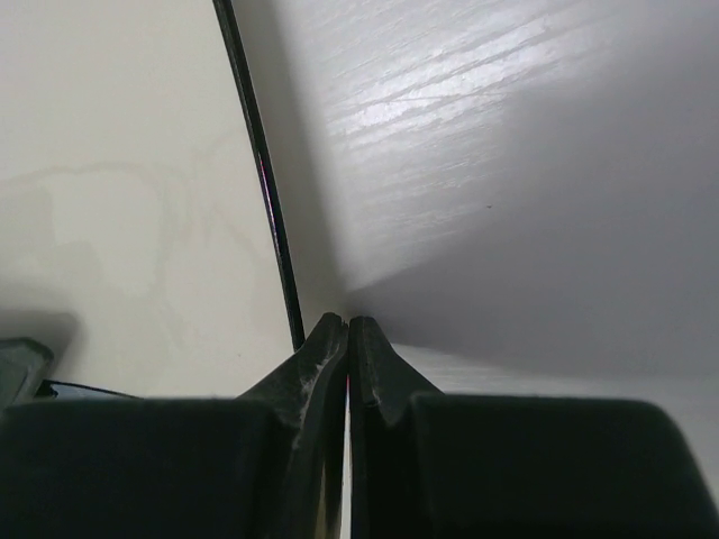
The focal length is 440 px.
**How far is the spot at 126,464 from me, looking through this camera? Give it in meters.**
0.031 m

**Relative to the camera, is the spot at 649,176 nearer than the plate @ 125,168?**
yep

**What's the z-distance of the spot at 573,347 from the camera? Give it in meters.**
0.119 m

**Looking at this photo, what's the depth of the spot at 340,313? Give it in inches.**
5.9 in

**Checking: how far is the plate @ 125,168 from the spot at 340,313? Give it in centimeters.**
8.8 cm

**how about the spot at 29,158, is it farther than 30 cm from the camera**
nope

